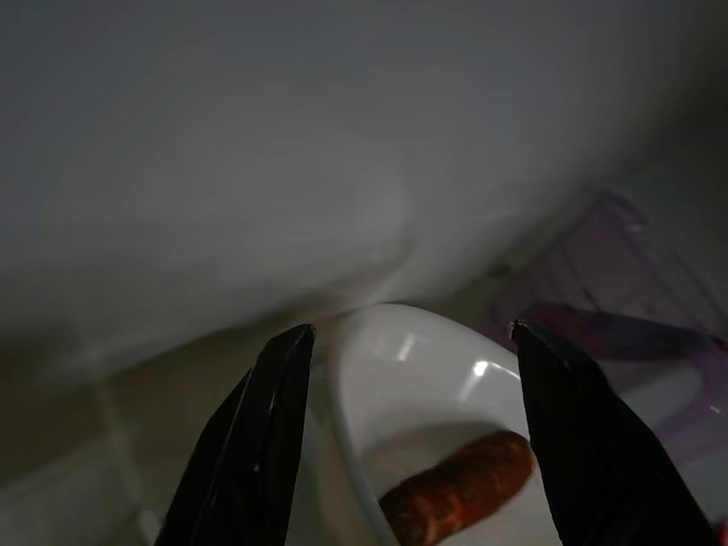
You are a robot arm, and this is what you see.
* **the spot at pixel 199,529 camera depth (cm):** 6
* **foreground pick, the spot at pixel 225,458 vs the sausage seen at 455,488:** spot at pixel 225,458
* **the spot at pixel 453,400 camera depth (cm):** 22
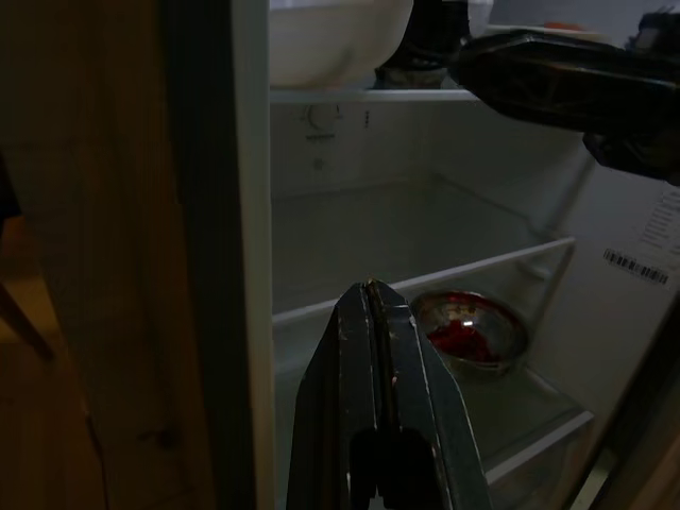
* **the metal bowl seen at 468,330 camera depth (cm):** 61
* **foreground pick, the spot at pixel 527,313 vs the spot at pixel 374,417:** spot at pixel 374,417
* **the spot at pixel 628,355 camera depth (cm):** 51
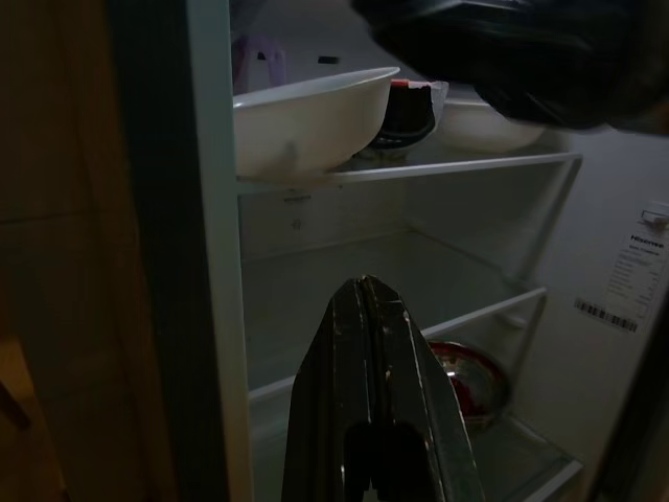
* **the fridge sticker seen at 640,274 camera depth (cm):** 46
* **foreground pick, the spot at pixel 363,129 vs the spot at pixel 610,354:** spot at pixel 363,129
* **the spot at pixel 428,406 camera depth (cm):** 7
